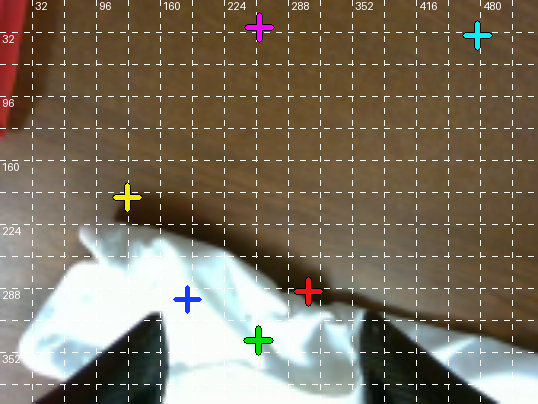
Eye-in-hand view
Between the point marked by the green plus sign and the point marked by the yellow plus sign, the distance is 5.4 inches.
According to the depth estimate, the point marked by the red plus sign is 10.9 inches from the camera.
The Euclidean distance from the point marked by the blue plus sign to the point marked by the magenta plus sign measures 7.3 inches.
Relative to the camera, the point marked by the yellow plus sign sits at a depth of 10.0 inches.
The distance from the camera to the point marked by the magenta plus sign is 9.2 inches.
